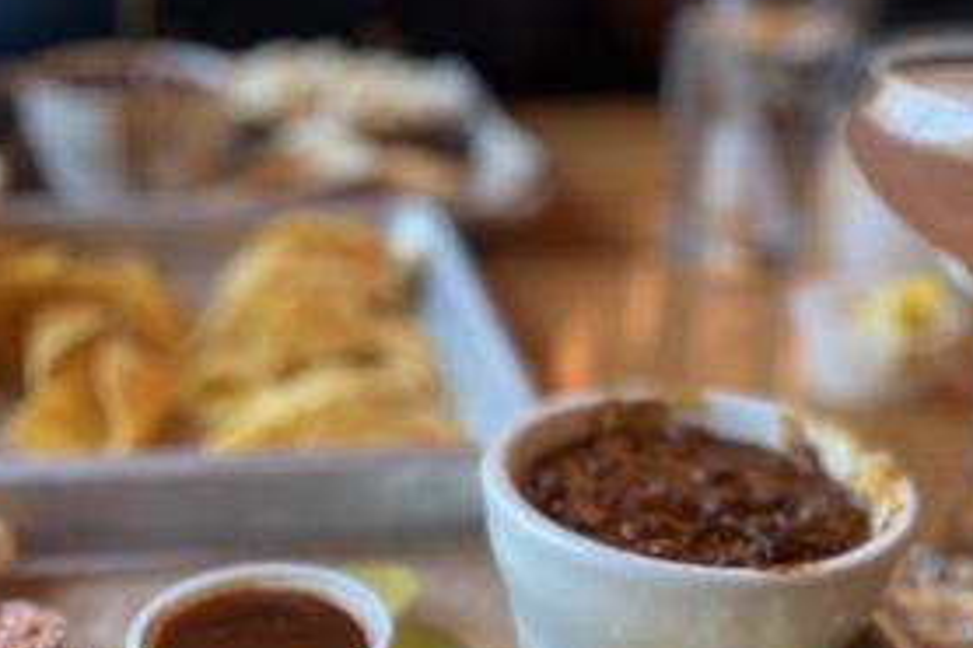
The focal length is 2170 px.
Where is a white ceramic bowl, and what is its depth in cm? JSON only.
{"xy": [687, 597], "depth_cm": 45.1}
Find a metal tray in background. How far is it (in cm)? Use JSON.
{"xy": [166, 471], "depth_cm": 56.4}
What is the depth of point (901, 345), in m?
0.658
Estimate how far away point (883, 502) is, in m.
0.483
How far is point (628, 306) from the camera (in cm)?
74.4
